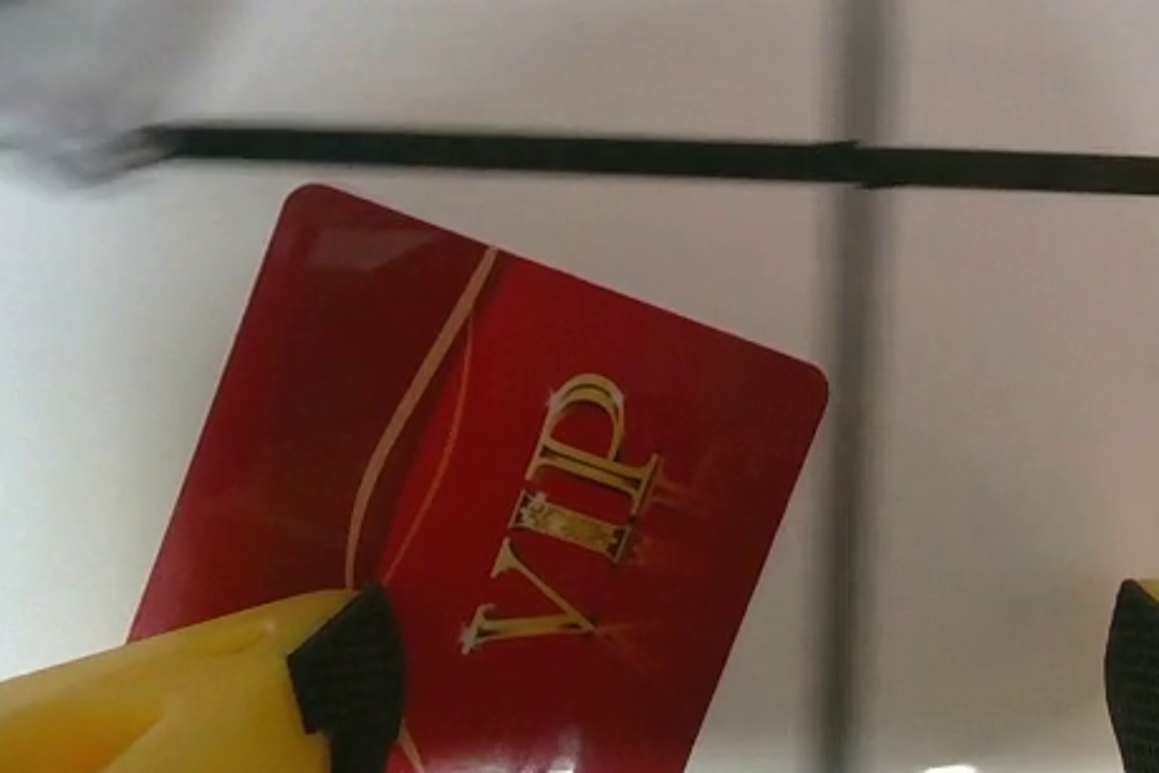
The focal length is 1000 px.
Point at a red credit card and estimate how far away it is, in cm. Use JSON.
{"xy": [460, 425], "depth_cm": 9.4}
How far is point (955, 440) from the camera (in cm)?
10.0
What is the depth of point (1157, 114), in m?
0.100
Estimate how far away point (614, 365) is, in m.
0.095
